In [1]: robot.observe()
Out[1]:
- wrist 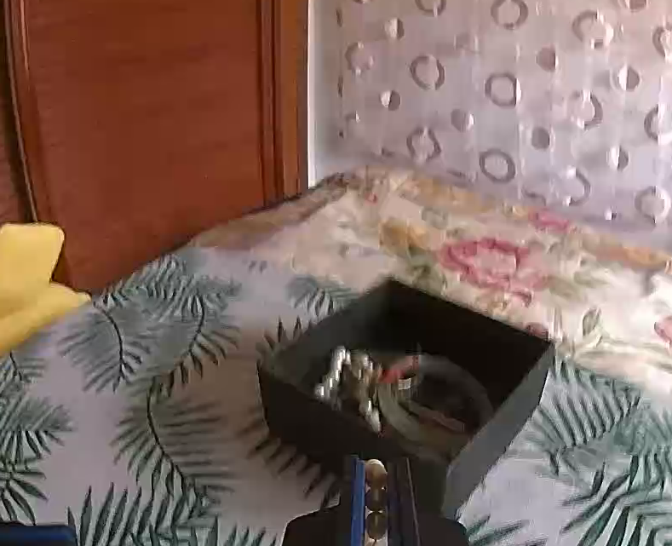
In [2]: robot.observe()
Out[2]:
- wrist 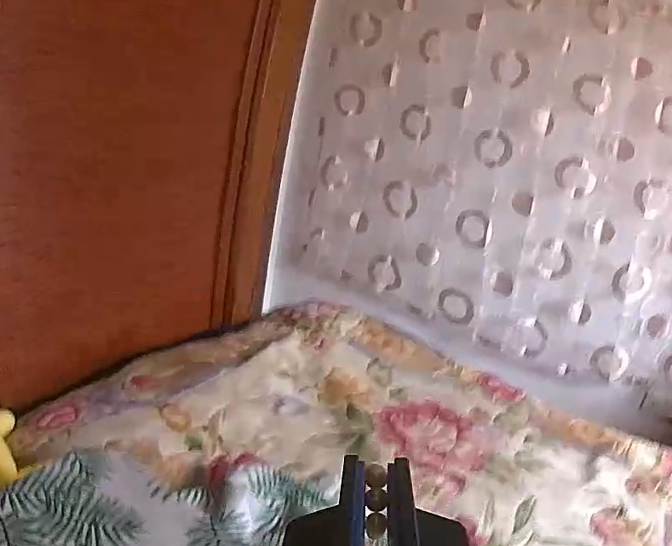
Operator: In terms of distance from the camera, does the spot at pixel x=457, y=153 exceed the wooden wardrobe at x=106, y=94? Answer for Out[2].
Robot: Yep
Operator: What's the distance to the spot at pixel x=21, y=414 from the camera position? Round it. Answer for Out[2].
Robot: 0.90 m
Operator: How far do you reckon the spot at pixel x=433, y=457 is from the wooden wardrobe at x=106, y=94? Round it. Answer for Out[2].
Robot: 0.96 m
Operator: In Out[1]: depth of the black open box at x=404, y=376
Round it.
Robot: 0.31 m
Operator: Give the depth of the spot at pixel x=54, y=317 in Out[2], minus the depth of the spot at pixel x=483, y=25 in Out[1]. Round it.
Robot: -0.90 m
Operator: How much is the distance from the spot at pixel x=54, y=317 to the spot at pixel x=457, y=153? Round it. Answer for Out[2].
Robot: 1.55 m
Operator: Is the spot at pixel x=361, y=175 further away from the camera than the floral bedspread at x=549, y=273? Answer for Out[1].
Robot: Yep
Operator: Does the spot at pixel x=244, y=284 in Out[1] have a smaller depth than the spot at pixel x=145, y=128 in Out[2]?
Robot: Yep
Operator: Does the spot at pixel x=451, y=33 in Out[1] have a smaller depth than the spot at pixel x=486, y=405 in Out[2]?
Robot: Nope
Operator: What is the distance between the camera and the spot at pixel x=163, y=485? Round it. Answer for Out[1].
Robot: 0.28 m
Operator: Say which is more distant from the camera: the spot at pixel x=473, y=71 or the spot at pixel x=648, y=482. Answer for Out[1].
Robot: The spot at pixel x=473, y=71
